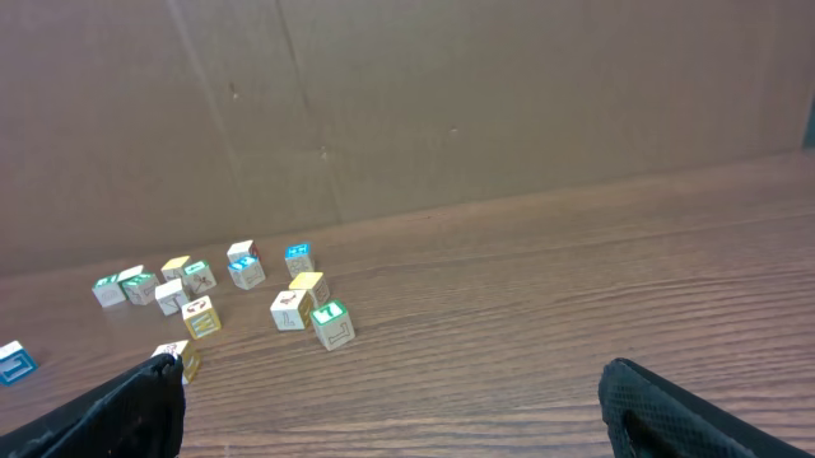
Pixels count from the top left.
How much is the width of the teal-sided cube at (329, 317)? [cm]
3.3 cm
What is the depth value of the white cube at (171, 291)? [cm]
49.7 cm
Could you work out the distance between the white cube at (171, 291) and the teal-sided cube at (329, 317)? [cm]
24.0 cm
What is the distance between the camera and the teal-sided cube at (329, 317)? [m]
0.383 m
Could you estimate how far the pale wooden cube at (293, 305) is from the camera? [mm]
415 mm
